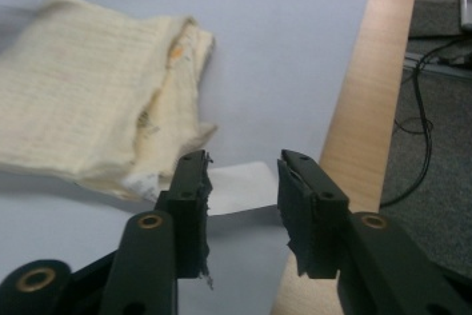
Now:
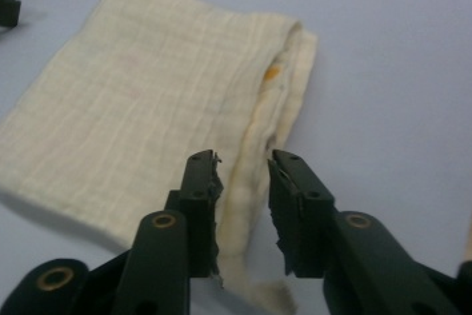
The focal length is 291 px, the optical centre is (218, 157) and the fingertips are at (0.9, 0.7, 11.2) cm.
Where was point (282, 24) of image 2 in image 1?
[179, 18]
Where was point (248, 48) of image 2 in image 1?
[157, 38]
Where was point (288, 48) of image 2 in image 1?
[188, 36]
